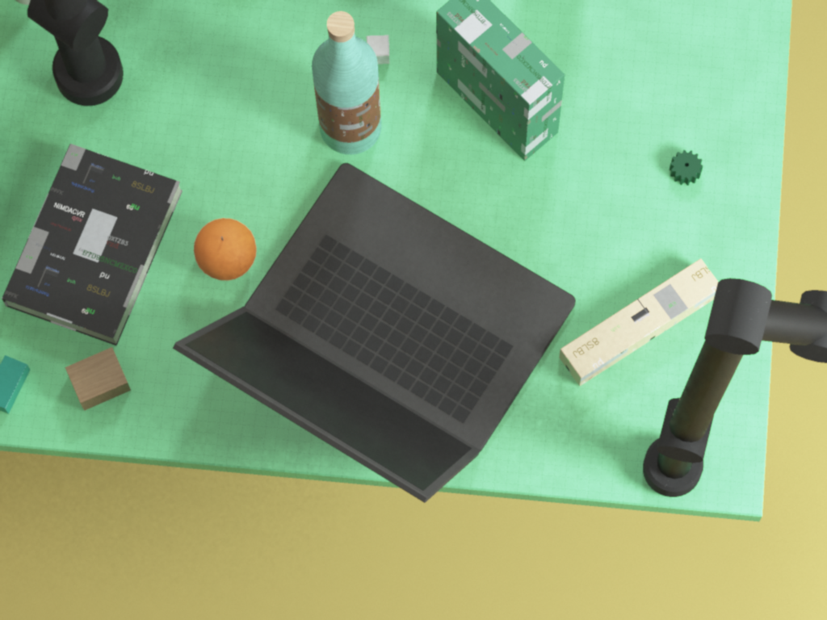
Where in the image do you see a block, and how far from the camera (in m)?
(11, 381), 2.907 m

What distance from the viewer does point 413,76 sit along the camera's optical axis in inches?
119.84

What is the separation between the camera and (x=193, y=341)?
277.9cm

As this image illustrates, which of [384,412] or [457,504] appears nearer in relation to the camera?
[384,412]

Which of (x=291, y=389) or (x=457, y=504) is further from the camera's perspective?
(x=457, y=504)

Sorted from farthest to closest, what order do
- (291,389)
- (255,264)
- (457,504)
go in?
(457,504)
(255,264)
(291,389)

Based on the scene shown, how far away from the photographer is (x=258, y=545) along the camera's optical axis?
12.327 feet

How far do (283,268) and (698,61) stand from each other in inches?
22.54

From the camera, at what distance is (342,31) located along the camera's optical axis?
2735mm

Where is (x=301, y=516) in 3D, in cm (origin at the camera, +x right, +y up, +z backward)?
(-17.0, -31.4, -377.0)

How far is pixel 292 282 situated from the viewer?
295.2cm

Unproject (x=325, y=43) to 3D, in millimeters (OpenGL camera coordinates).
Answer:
(-100, 302, -2818)

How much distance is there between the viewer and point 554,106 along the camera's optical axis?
2.918 m

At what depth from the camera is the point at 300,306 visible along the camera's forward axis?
9.656 feet

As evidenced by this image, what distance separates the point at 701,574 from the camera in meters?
3.735

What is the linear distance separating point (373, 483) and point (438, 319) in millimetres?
209

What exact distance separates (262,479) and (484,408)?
951 millimetres

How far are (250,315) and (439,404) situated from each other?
24.8 cm

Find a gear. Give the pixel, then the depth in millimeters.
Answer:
(686, 167), 2982 millimeters
